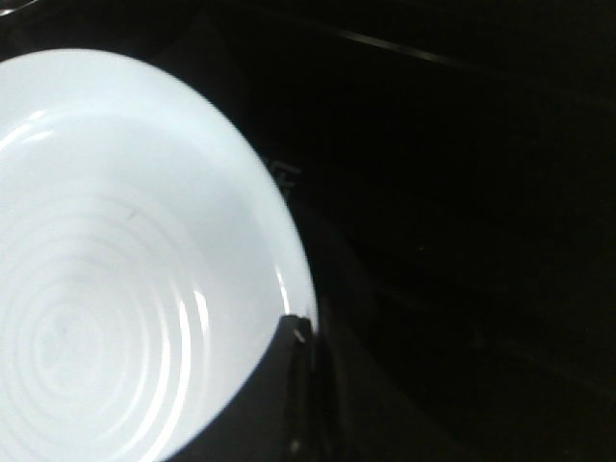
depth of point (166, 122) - 5.3 in.
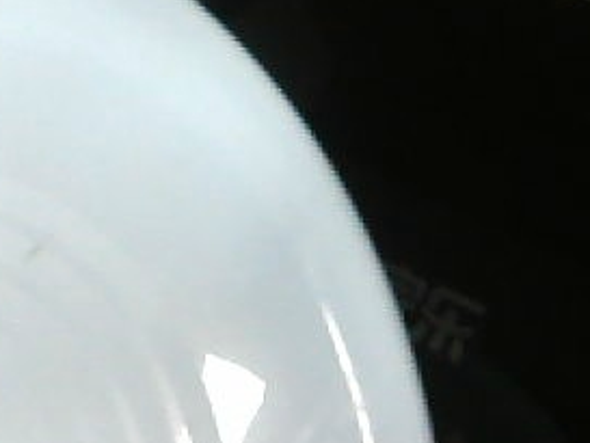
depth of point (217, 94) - 5.4 in.
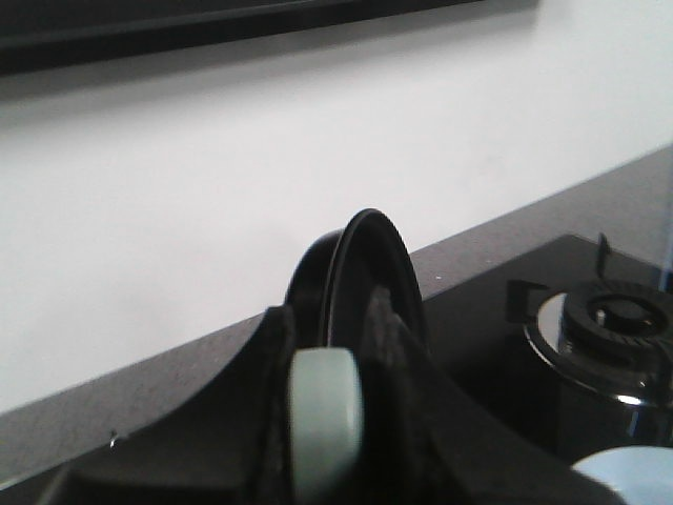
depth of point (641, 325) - 19.3 in.
